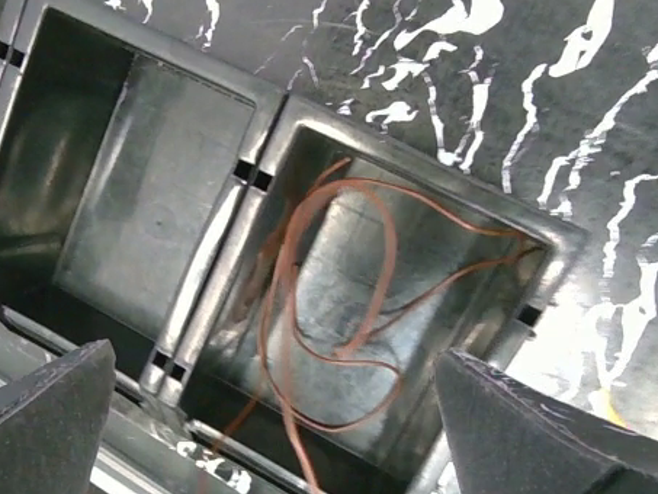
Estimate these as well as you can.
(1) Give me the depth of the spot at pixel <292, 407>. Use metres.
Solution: 0.307
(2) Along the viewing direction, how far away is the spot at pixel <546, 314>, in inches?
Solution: 11.2
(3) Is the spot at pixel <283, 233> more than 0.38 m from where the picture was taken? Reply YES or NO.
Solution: NO
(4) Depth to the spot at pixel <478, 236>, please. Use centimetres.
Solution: 28.5
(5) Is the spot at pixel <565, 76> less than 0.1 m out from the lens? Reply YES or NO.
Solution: NO
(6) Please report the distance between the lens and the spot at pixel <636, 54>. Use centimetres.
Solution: 27.0
